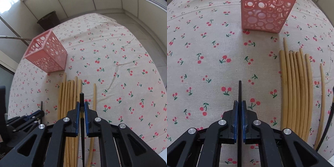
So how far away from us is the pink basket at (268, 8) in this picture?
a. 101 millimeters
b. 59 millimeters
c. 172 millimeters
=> a
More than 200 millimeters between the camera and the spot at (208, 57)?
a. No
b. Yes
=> a
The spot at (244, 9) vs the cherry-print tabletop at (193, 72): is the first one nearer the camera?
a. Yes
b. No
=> a
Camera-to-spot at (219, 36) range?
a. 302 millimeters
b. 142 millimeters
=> b
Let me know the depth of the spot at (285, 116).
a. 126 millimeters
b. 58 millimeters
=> a
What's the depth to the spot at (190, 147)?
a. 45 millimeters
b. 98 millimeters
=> a
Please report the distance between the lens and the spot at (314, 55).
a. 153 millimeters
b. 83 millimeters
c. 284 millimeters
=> a
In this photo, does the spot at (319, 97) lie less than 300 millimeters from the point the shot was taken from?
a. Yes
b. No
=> a
